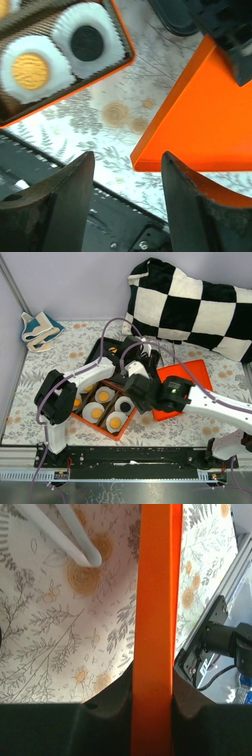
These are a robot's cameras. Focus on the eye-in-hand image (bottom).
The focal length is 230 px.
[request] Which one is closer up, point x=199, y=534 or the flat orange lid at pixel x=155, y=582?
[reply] The flat orange lid at pixel x=155, y=582
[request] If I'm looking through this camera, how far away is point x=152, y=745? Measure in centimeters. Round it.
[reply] 8cm
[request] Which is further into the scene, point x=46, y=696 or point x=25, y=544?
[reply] Point x=46, y=696
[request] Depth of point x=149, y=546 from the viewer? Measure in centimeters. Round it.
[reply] 10cm
